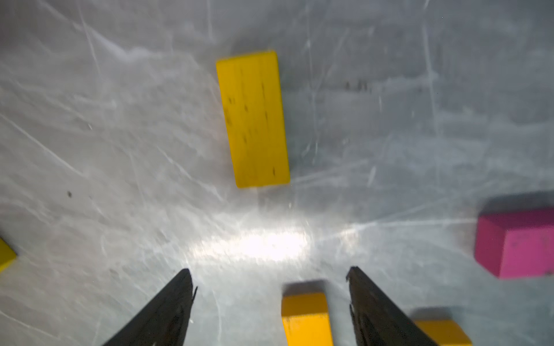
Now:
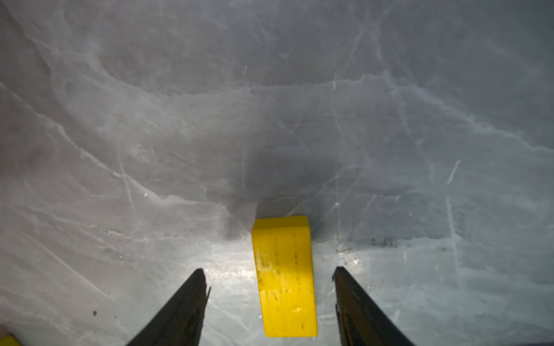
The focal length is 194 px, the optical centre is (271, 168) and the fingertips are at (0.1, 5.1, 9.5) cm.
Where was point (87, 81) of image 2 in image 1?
out of view
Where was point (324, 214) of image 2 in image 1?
[295, 57]
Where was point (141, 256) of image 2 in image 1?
[111, 124]
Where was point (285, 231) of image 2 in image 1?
[251, 58]
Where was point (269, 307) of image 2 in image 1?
[238, 151]
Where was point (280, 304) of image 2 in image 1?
[250, 147]
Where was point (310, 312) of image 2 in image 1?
[281, 153]
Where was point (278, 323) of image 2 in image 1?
[249, 170]
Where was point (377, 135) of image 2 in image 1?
out of view
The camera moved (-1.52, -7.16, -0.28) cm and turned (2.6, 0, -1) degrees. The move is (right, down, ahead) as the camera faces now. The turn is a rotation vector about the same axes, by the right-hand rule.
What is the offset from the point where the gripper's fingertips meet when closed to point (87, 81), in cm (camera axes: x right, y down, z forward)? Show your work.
Same point in image 1: out of view, so can't triangulate
Depth ≈ 10.2 cm
Right of the camera ≈ -9.7 cm
Down from the camera ≈ -4.3 cm
Offset = (right, down, depth) − fingertips = (-9.7, -4.3, 10.2) − (0.1, 5.1, 9.5) = (-9.8, -9.4, 0.7) cm
Is that point where the fingertips would close? no
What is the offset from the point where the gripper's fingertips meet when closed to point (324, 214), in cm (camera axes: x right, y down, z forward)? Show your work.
Same point in image 1: (295, 57)
Lens distortion: small
Without the rotation = (295, 57) rotated by (-2.6, 0, 1) degrees = (296, 69)
Parallax in y = 69 − 214 = -145 px
Pixels from centre = 69 − 168 = -99 px
Depth = (focal length × move down − pixels from centre × move ahead) / parallax = (194 × (-7.16) − (-99) × (-0.28)) / (-145) = (-1389.04 − 27.72) / (-145) = -1416.76 / (-145) = 9.8 cm
Right of the camera ≈ 2.7 cm
Down from the camera ≈ 2.1 cm
Offset = (right, down, depth) − fingertips = (2.7, 2.1, 9.8) − (0.1, 5.1, 9.5) = (2.6, -3.0, 0.3) cm
Is that point where the fingertips would close? no
